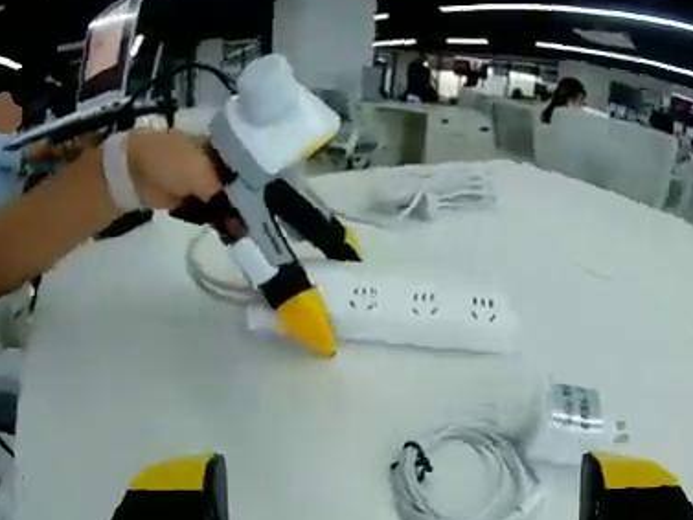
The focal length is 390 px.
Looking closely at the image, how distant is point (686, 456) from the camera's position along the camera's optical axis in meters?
0.156

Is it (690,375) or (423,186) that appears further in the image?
(423,186)

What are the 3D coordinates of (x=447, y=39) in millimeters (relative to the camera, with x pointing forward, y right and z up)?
(4662, 1282, 3113)

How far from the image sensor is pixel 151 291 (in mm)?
354

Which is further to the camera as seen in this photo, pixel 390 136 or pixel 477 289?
pixel 390 136

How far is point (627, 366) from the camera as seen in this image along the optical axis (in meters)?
0.247

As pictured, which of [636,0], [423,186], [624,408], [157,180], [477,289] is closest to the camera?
[624,408]

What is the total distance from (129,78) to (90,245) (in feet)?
1.271

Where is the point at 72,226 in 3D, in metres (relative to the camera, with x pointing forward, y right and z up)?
(0.265, -0.231, 0.033)

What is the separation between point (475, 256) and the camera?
1.424 feet

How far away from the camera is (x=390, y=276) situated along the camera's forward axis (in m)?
0.314

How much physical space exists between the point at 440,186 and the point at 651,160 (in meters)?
0.825

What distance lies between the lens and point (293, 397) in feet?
0.767

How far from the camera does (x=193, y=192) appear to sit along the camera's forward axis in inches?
10.26

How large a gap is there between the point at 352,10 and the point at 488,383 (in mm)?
4829

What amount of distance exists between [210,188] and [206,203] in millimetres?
13

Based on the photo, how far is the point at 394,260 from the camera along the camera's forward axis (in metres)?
0.421
